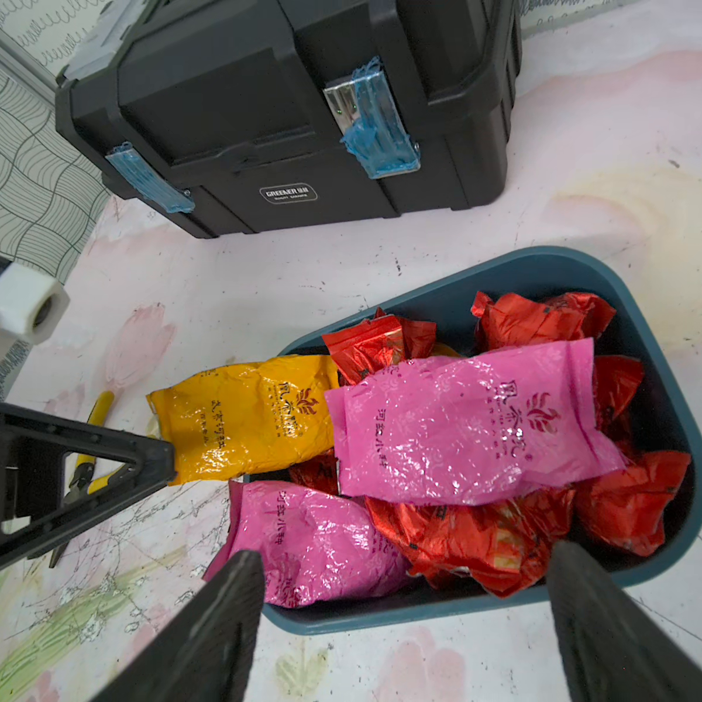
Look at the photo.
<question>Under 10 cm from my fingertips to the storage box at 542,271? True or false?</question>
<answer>false</answer>
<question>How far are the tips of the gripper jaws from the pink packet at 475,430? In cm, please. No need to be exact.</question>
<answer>9 cm</answer>
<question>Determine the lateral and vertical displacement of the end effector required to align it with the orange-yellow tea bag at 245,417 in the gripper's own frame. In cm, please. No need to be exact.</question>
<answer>10 cm to the left, 6 cm down</answer>
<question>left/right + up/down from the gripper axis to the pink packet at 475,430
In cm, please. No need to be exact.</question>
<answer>3 cm to the right, 2 cm down</answer>
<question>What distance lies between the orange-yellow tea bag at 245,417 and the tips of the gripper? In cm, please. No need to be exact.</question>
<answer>17 cm</answer>
